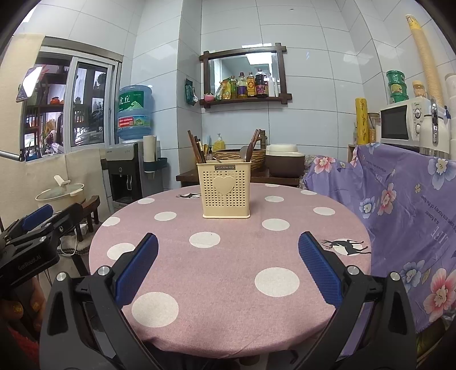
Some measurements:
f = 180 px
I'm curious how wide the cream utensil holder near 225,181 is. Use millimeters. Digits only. 130
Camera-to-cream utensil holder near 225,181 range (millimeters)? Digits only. 455
